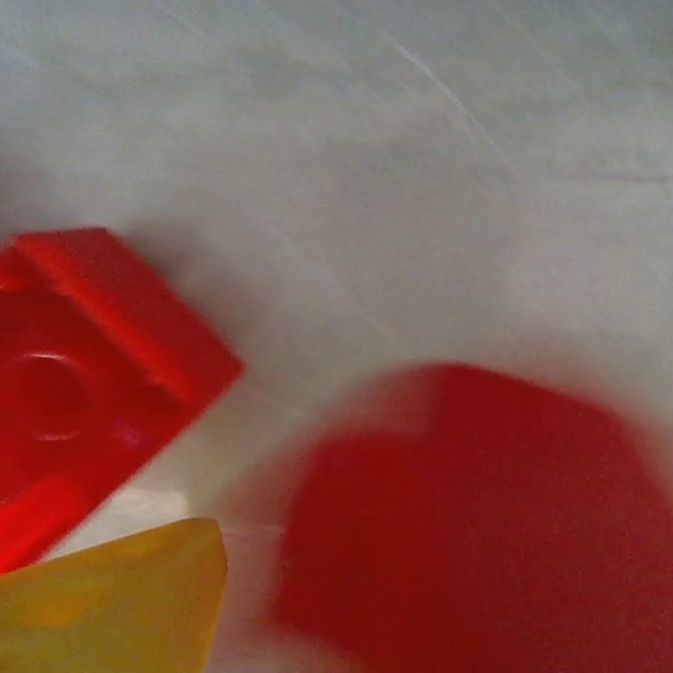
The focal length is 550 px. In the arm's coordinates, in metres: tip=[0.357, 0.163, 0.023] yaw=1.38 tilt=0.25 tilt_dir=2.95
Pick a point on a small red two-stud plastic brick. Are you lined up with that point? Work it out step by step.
Small red two-stud plastic brick: at (94, 365)
Spot straight below the gripper: (422, 530)
Gap right in the image ≈ -0.042 m
Gap up in the image ≈ 0.037 m
Image right, in the arm's axes = (cos(yaw), sin(yaw)) = (cos(1.38), sin(1.38)) = (0.190, 0.982)
Image up, in the arm's axes = (-sin(yaw), cos(yaw)) = (-0.982, 0.190)
Move = gap right * image right + gap up * image up = -0.042 * (0.190, 0.982) + 0.037 * (-0.982, 0.190) = (-0.044, -0.034) m
Goal = tip + move = (0.357, 0.163) + (-0.044, -0.034) = (0.313, 0.129) m
Distance to move = sqrt((-0.044)^2 + (-0.034)^2) = 0.056 m
Lined up (within 0.02 m)? 0.056 >= 0.02, so no
